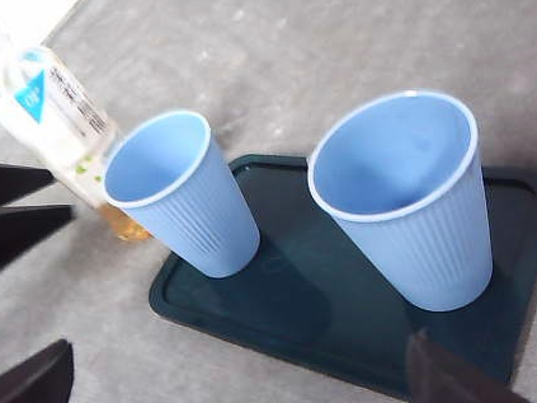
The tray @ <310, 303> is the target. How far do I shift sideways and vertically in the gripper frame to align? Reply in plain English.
Aligning the claw with the tray @ <310, 303> in gripper coordinates takes 5 cm to the right and 12 cm down.

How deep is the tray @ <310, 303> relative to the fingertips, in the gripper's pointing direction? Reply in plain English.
Something like 23 cm.

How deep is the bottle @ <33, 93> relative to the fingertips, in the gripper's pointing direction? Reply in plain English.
Something like 31 cm.

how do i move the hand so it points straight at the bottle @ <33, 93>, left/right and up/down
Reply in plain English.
Correction is 15 cm to the left and 1 cm up.

